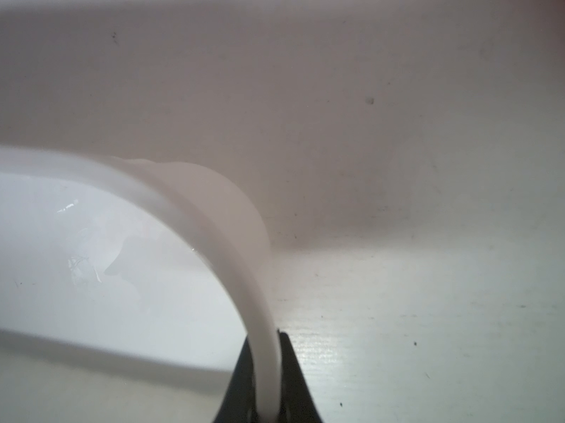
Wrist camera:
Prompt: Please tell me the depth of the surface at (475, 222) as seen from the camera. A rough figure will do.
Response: 13 centimeters.

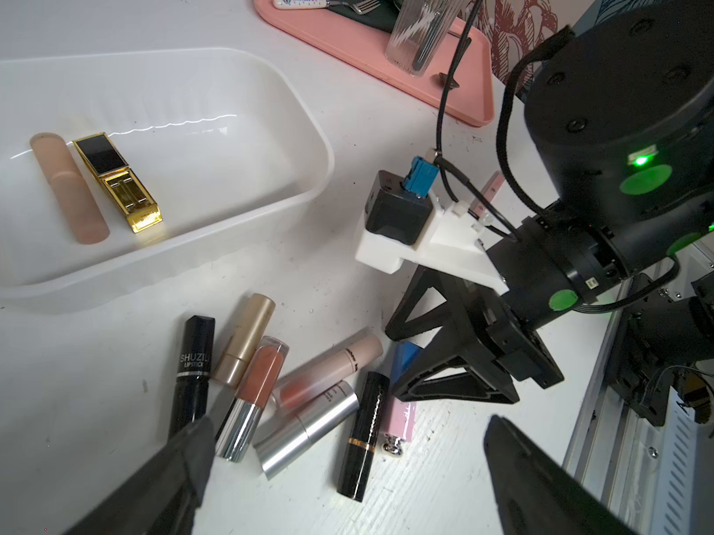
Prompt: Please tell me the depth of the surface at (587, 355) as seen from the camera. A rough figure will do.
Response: 35 centimeters.

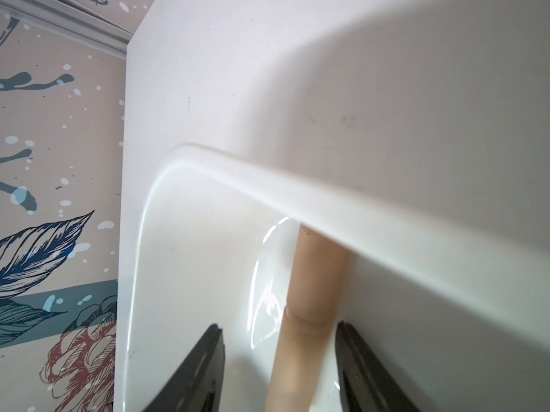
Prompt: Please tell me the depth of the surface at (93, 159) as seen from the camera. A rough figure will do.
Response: 45 centimeters.

